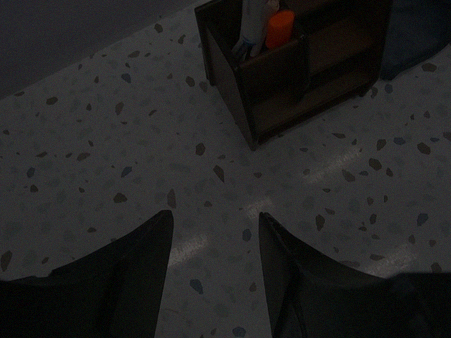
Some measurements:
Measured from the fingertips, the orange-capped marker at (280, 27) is 206 mm away.
